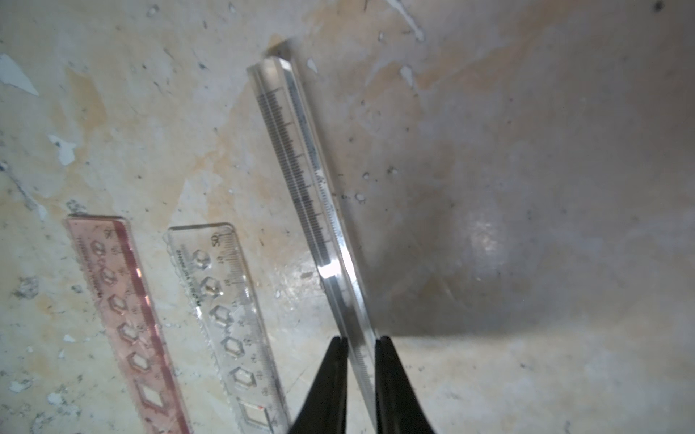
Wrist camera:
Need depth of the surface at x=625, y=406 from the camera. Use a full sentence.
The distance from the camera to the surface at x=625, y=406 is 0.100 metres.
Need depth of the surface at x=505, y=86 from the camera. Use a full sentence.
The distance from the camera to the surface at x=505, y=86 is 0.073 metres.
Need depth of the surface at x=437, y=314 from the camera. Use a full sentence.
The distance from the camera to the surface at x=437, y=314 is 0.100 metres.
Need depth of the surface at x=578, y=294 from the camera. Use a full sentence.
The distance from the camera to the surface at x=578, y=294 is 0.089 metres.
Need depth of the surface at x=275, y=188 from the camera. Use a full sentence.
The distance from the camera to the surface at x=275, y=188 is 0.093 metres.
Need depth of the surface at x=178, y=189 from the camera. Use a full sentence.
The distance from the camera to the surface at x=178, y=189 is 0.099 metres.
